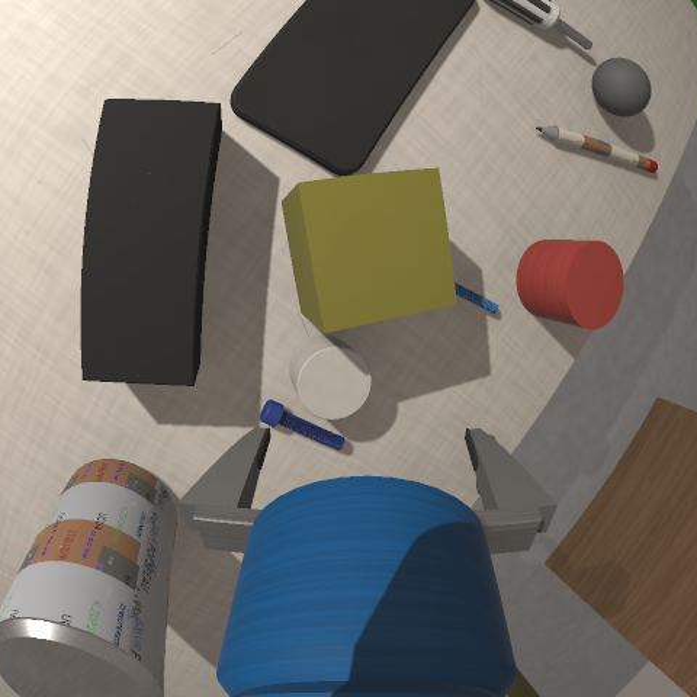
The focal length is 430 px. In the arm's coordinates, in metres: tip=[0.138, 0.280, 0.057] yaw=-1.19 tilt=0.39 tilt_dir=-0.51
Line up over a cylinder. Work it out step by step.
Cylinder: at (330, 378)
Going straight down, the gripper lands at: (339, 396)
Gap right in the image ≈ -0.004 m
Gap up in the image ≈ 0.009 m
Image right, in the arm's axes = (cos(yaw), sin(yaw)) = (cos(-1.19), sin(-1.19)) = (0.372, -0.928)
Image up, in the arm's axes = (-sin(yaw), cos(yaw)) = (0.928, 0.372)
Move = gap right × image right + gap up × image up = -0.004 × (0.372, -0.928) + 0.009 × (0.928, 0.372) = (0.007, 0.007) m
New position = tip + move = (0.138, 0.280) + (0.007, 0.007) = (0.145, 0.287) m
Distance to move = √(0.007² + 0.007²) = 0.010 m
Lined up already (within 0.02 m)? 0.010 < 0.02, so yes
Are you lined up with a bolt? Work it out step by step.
Bolt: at (299, 424)
Going straight down, the gripper lands at: (339, 396)
Gap right in the image ≈ -0.015 m
Gap up in the image ≈ -0.020 m
Image right, in the arm's axes = (cos(yaw), sin(yaw)) = (cos(-1.19), sin(-1.19)) = (0.372, -0.928)
Image up, in the arm's axes = (-sin(yaw), cos(yaw)) = (0.928, 0.372)
Move = gap right × image right + gap up × image up = -0.015 × (0.372, -0.928) + (-0.020) × (0.928, 0.372) = (-0.024, 0.006) m
New position = tip + move = (0.138, 0.280) + (-0.024, 0.006) = (0.114, 0.286) m
Distance to move = √((-0.024)² + 0.006²) = 0.025 m
Lined up (within 0.02 m)? 0.025 ≥ 0.02, so no
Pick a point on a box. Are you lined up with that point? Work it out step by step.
Box: at (147, 240)
Going straight down, the gripper lands at: (339, 396)
Gap right in the image ≈ -0.078 m
Gap up in the image ≈ 0.072 m
Image right, in the arm's axes = (cos(yaw), sin(yaw)) = (cos(-1.19), sin(-1.19)) = (0.372, -0.928)
Image up, in the arm's axes = (-sin(yaw), cos(yaw)) = (0.928, 0.372)
Move = gap right × image right + gap up × image up = -0.078 × (0.372, -0.928) + 0.072 × (0.928, 0.372) = (0.038, 0.099) m
New position = tip + move = (0.138, 0.280) + (0.038, 0.099) = (0.176, 0.379) m
Distance to move = √(0.038² + 0.099²) = 0.106 m
Lined up (within 0.02 m)? 0.106 ≥ 0.02, so no
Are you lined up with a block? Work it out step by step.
Block: at (369, 247)
Going straight down, the gripper lands at: (339, 396)
Gap right in the image ≈ 0.005 m
Gap up in the image ≈ 0.067 m
Image right, in the arm's axes = (cos(yaw), sin(yaw)) = (cos(-1.19), sin(-1.19)) = (0.372, -0.928)
Image up, in the arm's axes = (-sin(yaw), cos(yaw)) = (0.928, 0.372)
Move = gap right × image right + gap up × image up = 0.005 × (0.372, -0.928) + 0.067 × (0.928, 0.372) = (0.064, 0.020) m
New position = tip + move = (0.138, 0.280) + (0.064, 0.020) = (0.202, 0.300) m
Distance to move = √(0.064² + 0.020²) = 0.067 m
Lined up (within 0.02 m)? 0.067 ≥ 0.02, so no
